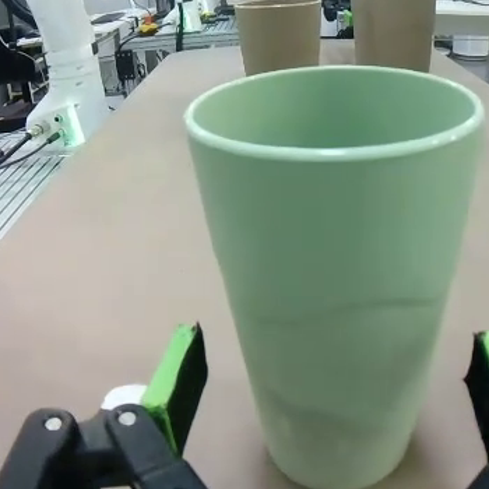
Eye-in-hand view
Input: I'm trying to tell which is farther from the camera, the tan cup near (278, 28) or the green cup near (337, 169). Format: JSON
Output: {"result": "tan cup"}
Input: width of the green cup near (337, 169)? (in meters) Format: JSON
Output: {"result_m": 0.072}
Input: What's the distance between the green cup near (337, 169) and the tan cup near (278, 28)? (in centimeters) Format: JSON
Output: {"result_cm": 37.1}
